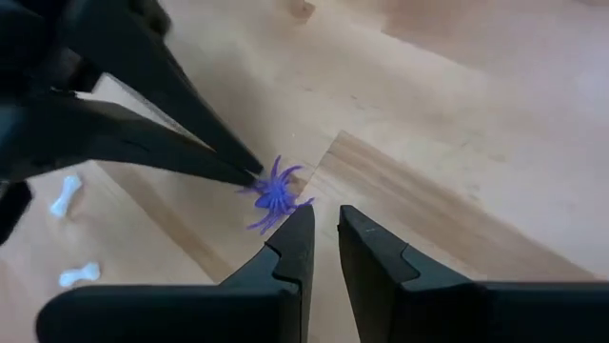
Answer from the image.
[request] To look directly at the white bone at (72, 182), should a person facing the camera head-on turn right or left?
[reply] right
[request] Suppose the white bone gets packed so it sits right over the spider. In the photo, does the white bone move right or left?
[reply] right
